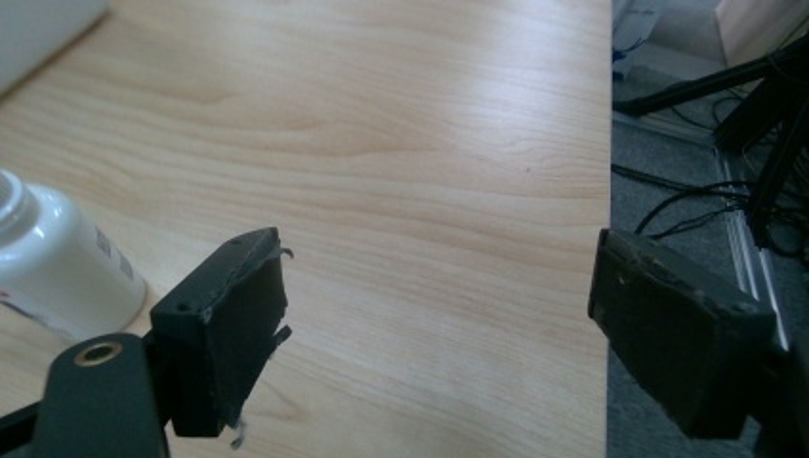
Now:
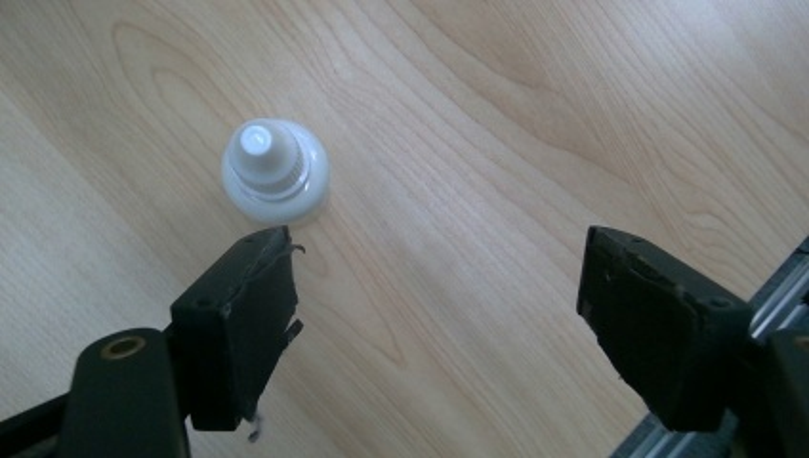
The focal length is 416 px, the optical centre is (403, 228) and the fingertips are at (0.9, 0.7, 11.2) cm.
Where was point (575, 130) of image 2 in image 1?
[364, 137]
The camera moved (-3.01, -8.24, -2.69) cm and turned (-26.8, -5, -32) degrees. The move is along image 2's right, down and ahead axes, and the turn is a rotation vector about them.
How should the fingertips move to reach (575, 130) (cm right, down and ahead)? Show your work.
In image 1: (364, 137)
Lens distortion: small
Corrected for the turn = (364, 137) rotated by (26.8, 5, 32) degrees = (525, -97)
Disparity in y = -97 - 130 = -227 px
Pixels from centre = -97 - 228 = -325 px
Depth = (focal length × move down - pixels from centre × move ahead) / disparity = (416 × (-8.24) - (-325) × (-2.69)) / (-227) = (-3427.84 - 874.25) / (-227) = -4302.09 / (-227) = 19.0 cm
Right of the camera = (x - centre x) × depth / focal length = (575 - 403) × 19.0 / 416 = 7.9 cm
Down from the camera = (y - centre y) × depth / focal length = (130 - 228) × 19.0 / 416 = -4.5 cm
Offset = (right, down, depth) - fingertips = (7.9, -4.5, 19.0) - (0.9, 0.7, 11.2) = (7.0, -5.2, 7.8) cm
Between the fingers? no
